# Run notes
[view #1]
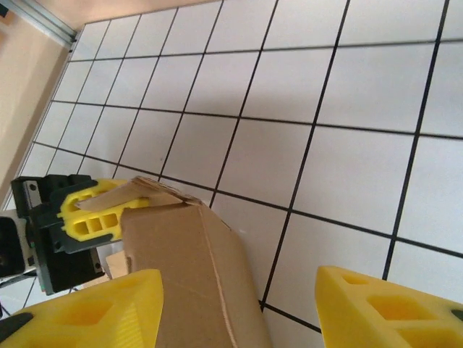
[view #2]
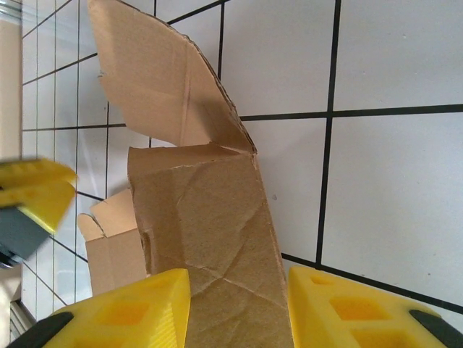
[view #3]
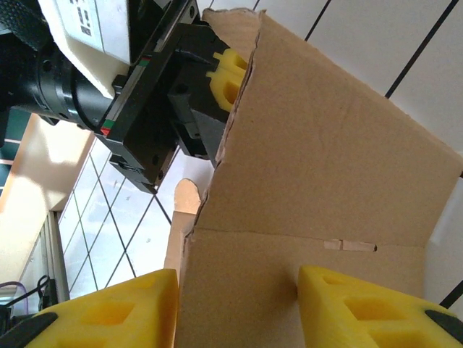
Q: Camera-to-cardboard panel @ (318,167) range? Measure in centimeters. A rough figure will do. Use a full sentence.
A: The estimated depth of the cardboard panel @ (318,167) from the camera is 10cm.
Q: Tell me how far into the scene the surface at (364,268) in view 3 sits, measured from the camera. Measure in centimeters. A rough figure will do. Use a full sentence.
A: The distance from the camera to the surface at (364,268) in view 3 is 13cm.
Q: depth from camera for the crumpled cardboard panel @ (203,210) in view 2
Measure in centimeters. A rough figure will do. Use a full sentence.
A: The distance between the camera and the crumpled cardboard panel @ (203,210) in view 2 comes out to 12cm.
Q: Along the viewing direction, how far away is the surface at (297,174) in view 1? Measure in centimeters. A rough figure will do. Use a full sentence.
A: The surface at (297,174) in view 1 is at a depth of 31cm.
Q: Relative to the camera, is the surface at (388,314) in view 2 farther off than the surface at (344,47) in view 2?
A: No
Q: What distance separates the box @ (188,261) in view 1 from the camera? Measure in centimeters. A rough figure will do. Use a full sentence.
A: The picture puts the box @ (188,261) in view 1 at a depth of 16cm.
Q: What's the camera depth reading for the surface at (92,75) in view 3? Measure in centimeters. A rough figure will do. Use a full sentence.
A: The range from the camera to the surface at (92,75) in view 3 is 12cm.
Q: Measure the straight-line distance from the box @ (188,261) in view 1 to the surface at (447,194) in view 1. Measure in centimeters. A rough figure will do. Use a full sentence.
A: In the real scene, the box @ (188,261) in view 1 and the surface at (447,194) in view 1 are separated by 23cm, point to point.
